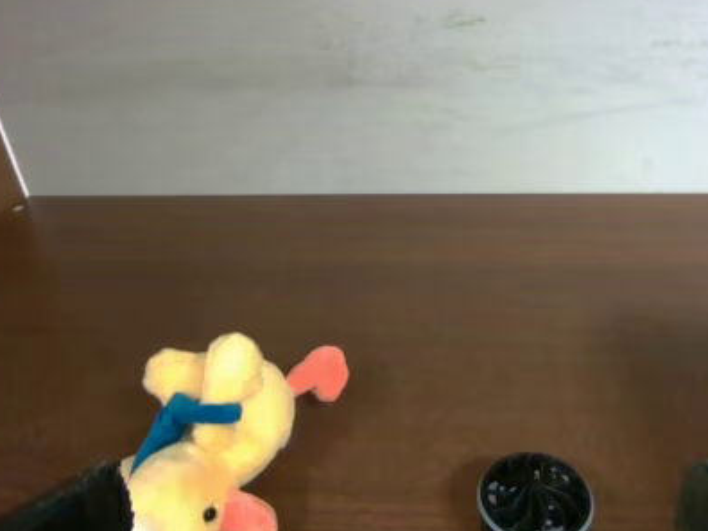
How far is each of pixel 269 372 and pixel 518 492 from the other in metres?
0.137

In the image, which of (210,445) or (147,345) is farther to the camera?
(147,345)

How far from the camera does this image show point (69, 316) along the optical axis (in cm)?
48.5

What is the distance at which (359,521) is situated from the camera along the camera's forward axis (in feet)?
0.927

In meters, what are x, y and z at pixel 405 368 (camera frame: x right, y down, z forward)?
(0.035, 0.068, 0.380)

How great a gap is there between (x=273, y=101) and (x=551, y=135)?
285 millimetres

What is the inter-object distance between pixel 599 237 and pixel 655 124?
13.9cm

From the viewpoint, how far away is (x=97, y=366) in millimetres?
421

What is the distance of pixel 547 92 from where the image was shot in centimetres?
55.3

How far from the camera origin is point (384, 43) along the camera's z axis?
565 millimetres

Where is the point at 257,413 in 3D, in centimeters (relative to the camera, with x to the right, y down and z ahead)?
(-4.7, 7.3, 28.9)

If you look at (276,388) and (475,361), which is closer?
(276,388)

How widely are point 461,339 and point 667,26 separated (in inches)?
13.86

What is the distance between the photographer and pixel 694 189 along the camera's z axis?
56.6 cm

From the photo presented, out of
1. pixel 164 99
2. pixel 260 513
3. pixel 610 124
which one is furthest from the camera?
pixel 164 99

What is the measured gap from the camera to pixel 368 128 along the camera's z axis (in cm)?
60.8

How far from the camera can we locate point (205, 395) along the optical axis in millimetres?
284

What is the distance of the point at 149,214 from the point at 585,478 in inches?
20.59

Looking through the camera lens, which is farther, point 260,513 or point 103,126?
point 103,126

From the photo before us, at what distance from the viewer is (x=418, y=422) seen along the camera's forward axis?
1.104 ft

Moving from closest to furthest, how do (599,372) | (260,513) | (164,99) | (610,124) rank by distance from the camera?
(260,513), (599,372), (610,124), (164,99)

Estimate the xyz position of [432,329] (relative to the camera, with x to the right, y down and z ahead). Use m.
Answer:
(0.057, 0.046, 0.415)

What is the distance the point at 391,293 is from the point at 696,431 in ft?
0.774
